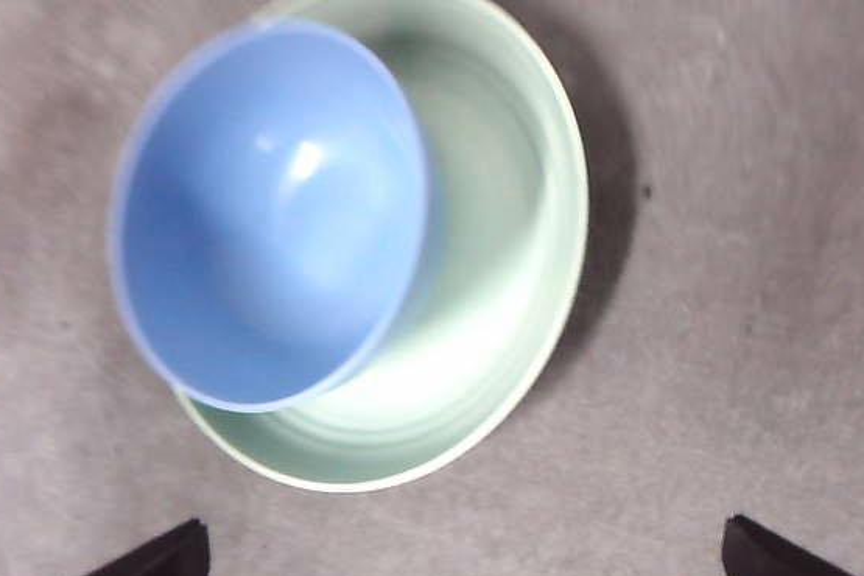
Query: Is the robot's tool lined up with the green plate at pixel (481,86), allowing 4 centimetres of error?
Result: no
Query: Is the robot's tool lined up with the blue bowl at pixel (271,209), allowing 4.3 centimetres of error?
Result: no
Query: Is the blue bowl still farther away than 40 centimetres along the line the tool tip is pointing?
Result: no
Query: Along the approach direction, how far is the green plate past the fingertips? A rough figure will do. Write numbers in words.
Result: twenty centimetres
